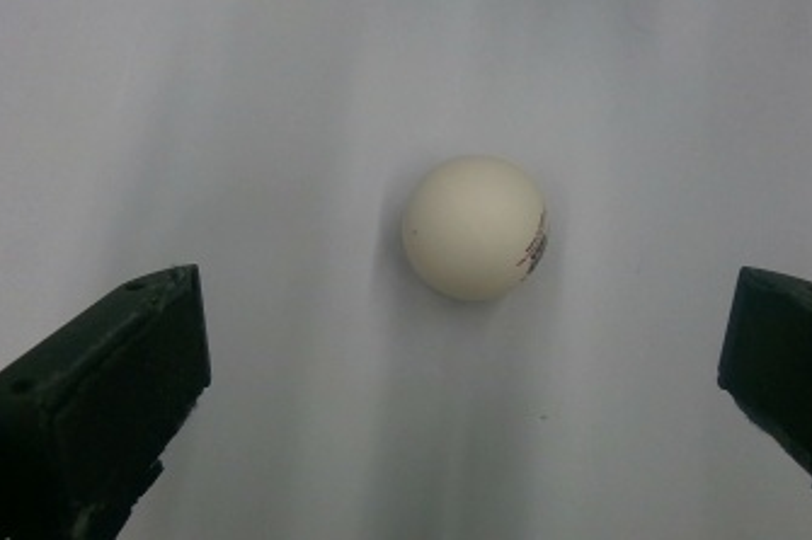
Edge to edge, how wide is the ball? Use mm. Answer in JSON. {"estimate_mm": 39}
